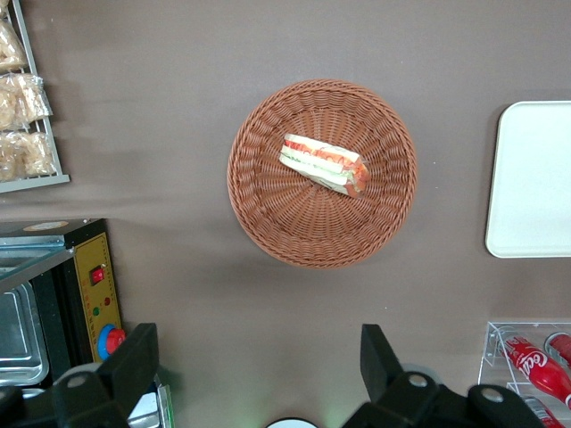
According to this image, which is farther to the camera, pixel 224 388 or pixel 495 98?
pixel 224 388

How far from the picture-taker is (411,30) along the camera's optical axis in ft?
1.769

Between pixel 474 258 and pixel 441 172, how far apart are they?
17.0 cm

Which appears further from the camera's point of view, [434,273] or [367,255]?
[434,273]

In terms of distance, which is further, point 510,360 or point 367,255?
point 510,360

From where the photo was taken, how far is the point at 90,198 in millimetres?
602

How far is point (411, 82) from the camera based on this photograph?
1.824ft

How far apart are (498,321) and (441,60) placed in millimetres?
481

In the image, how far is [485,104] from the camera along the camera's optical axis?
22.10 inches

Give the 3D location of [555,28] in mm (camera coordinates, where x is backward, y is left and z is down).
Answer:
(-536, -414, -295)

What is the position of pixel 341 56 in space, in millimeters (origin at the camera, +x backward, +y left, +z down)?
(-549, -85, -258)

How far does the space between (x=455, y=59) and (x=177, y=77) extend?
0.446m

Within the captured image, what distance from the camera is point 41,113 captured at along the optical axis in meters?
0.548

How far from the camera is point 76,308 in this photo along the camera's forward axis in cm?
51.8

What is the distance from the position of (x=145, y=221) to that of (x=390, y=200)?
1.384 feet

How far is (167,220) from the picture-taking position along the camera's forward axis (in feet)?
1.999

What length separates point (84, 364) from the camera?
1.741ft

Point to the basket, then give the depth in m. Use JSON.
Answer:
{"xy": [268, 214], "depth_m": 0.586}
